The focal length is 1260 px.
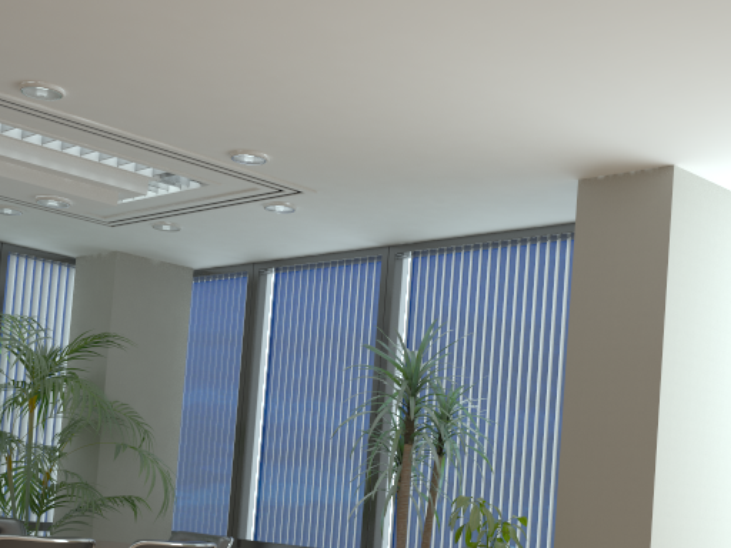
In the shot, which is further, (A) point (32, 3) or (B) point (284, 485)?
(B) point (284, 485)

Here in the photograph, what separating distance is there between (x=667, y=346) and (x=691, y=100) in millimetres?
1436

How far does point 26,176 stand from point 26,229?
7.84 ft

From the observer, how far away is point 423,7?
195 inches

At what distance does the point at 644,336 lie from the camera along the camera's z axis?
670 centimetres

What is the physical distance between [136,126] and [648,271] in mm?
2819

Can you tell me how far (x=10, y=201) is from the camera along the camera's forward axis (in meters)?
8.74

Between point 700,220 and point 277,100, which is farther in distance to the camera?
point 700,220

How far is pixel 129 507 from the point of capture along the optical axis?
10171 mm

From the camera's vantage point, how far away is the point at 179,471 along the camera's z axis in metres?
10.9

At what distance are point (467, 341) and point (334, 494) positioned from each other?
1.62m

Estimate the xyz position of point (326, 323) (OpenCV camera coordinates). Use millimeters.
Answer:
(-306, 386, 9785)

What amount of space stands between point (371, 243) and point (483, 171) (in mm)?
2237

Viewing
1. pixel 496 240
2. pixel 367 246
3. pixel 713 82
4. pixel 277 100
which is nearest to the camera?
pixel 713 82

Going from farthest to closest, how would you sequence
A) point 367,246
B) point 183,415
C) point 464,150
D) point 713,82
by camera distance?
point 183,415 > point 367,246 > point 464,150 > point 713,82

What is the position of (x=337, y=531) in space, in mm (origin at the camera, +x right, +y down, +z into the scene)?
(-210, 1949, 9392)

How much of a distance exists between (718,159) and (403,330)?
323cm

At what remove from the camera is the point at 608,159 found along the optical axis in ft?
22.2

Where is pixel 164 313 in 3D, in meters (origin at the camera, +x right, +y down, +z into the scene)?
(-1.69, 0.33, 10.60)

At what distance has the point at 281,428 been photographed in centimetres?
998

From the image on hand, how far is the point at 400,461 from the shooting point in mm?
7969

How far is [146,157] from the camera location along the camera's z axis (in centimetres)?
739

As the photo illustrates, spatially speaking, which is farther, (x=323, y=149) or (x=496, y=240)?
(x=496, y=240)
